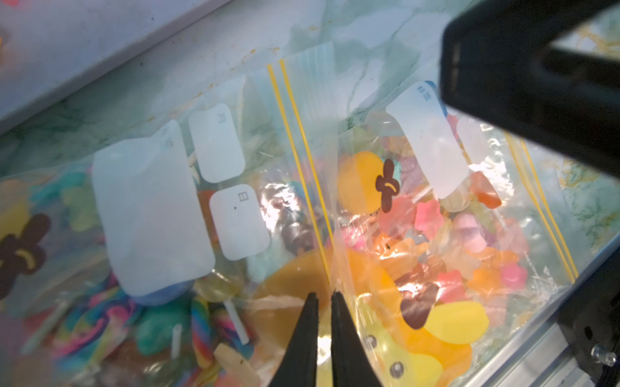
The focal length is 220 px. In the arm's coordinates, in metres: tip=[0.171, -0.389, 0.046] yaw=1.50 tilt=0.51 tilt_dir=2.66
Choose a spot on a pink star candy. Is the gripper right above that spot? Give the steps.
Pink star candy: at (429, 218)
Spot straight below the gripper: (319, 301)
Offset right in the image ≈ 0.066 m
Offset up in the image ≈ 0.031 m
Image right, in the arm's axes = (cos(yaw), sin(yaw)) = (cos(1.50), sin(1.50)) = (0.071, 0.997)
Image up, in the arm's axes = (-sin(yaw), cos(yaw)) = (-0.997, 0.071)
Move = offset right × image right + offset up × image up = 0.066 × (0.071, 0.997) + 0.031 × (-0.997, 0.071) = (-0.026, 0.068) m
Goal = tip + move = (0.171, -0.389) + (-0.026, 0.068) = (0.145, -0.321) m
Distance to move = √((-0.026)² + 0.068²) = 0.073 m
Lined up (within 0.02 m)? 0.073 ≥ 0.02, so no
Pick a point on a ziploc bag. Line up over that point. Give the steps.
Ziploc bag: at (166, 242)
Spot straight below the gripper: (319, 301)
Offset right in the image ≈ -0.059 m
Offset up in the image ≈ 0.030 m
Image right, in the arm's axes = (cos(yaw), sin(yaw)) = (cos(1.50), sin(1.50)) = (0.071, 0.997)
Image up, in the arm's axes = (-sin(yaw), cos(yaw)) = (-0.997, 0.071)
Move = offset right × image right + offset up × image up = -0.059 × (0.071, 0.997) + 0.030 × (-0.997, 0.071) = (-0.034, -0.057) m
Goal = tip + move = (0.171, -0.389) + (-0.034, -0.057) = (0.137, -0.446) m
Distance to move = √((-0.034)² + (-0.057)²) = 0.066 m
Lined up to begin with (within 0.02 m)? 0.066 ≥ 0.02, so no
